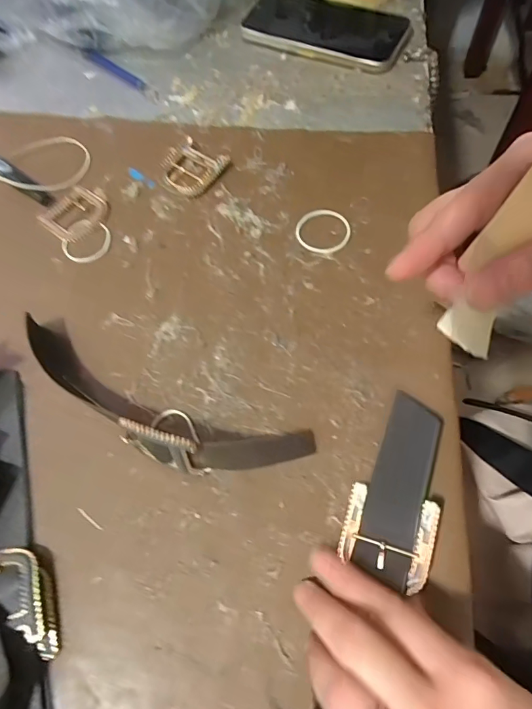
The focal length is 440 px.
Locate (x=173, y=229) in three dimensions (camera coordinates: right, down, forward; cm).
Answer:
(-7.3, -9.9, 35.2)

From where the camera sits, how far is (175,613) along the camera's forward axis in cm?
24.0

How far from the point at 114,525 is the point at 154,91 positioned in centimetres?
39.0

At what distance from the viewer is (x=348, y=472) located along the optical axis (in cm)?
26.3

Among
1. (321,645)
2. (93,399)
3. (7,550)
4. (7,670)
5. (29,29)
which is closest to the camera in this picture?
(321,645)

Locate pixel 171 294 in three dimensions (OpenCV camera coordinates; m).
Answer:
(-0.069, -0.044, 0.324)

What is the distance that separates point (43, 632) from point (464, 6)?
1582 mm

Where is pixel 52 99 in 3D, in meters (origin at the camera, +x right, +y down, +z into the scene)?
(-0.210, -0.251, 0.438)

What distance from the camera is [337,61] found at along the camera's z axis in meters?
0.417

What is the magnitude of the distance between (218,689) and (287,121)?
16.45 inches

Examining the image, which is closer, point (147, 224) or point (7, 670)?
point (7, 670)

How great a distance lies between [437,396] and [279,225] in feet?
0.570

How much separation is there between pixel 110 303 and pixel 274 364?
0.430 ft

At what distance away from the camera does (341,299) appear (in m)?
0.314

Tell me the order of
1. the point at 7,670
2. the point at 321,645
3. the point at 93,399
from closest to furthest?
the point at 321,645 → the point at 7,670 → the point at 93,399

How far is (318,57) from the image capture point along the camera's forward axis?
1.398 feet

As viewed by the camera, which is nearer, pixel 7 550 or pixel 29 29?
pixel 7 550

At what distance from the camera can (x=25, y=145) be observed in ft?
1.322

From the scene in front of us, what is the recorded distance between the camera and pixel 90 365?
30.6cm

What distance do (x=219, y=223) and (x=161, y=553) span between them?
23.6 cm

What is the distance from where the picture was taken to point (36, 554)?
25.5cm

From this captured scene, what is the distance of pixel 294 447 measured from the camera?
27.2 cm
